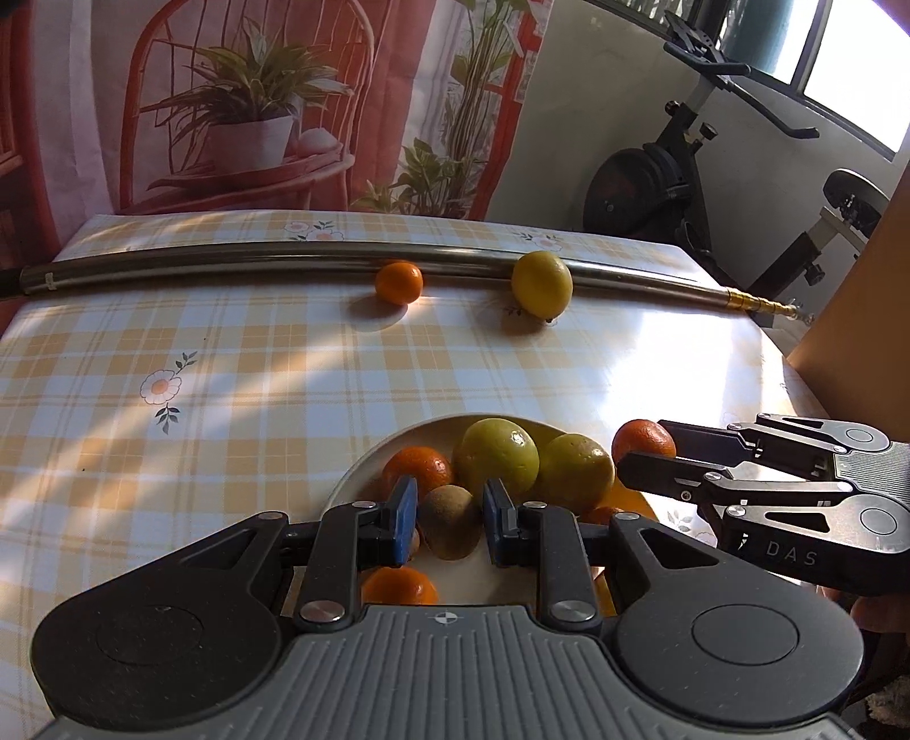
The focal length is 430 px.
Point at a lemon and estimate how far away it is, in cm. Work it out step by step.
Position in the image: (542, 283)
Edge pixels: (517, 260), (565, 308)
Span in pixels = sqrt((565 - 517)^2 + (308 - 260)^2) = 68 px
Actual span ≈ 5.9 cm
Distance = focal length * actual span / span in pixels = 430 * 5.9 / 68 = 37.3 cm
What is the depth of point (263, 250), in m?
0.32
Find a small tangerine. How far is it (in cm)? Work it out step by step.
Position in the image: (400, 282)
Edge pixels: (375, 287), (423, 280)
Span in pixels = sqrt((423 - 375)^2 + (287 - 280)^2) = 49 px
Actual span ≈ 3.9 cm
Distance = focal length * actual span / span in pixels = 430 * 3.9 / 49 = 34.2 cm
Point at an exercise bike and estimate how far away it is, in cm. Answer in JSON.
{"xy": [683, 183], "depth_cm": 99.7}
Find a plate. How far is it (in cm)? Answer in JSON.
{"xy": [369, 460], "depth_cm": 21.2}
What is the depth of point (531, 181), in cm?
139.0
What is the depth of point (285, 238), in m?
0.39
